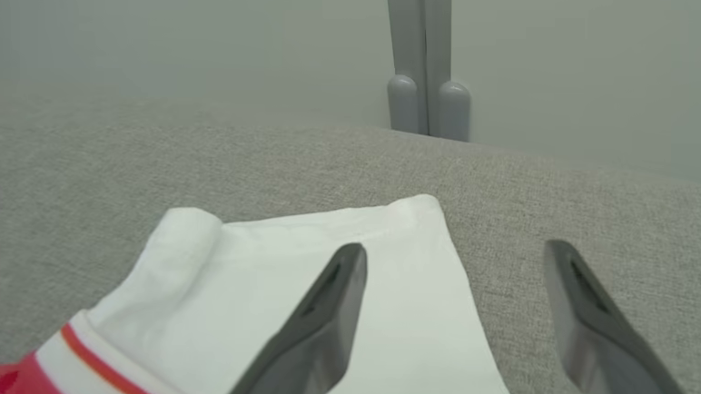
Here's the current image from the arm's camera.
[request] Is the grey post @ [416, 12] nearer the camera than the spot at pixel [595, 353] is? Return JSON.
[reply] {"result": false}
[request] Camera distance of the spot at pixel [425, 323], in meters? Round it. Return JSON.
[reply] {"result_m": 0.16}
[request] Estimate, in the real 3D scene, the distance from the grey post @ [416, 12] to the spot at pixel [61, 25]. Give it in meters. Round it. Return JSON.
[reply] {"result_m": 0.59}
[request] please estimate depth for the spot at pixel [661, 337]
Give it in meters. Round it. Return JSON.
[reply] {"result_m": 0.14}
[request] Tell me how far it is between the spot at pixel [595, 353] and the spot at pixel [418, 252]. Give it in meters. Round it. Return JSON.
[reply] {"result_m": 0.11}
